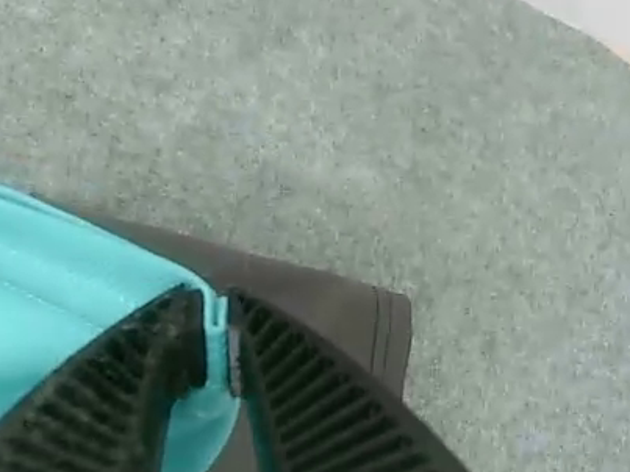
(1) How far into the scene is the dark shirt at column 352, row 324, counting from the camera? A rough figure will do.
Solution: I'd estimate 31 centimetres.
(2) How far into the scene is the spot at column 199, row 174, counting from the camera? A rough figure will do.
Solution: I'd estimate 31 centimetres.
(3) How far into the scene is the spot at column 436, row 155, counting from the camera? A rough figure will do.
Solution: I'd estimate 38 centimetres.
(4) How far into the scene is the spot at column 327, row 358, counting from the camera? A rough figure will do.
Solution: I'd estimate 11 centimetres.
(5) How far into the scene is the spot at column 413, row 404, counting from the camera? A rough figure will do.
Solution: I'd estimate 35 centimetres.
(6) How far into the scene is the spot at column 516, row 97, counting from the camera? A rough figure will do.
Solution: I'd estimate 42 centimetres.
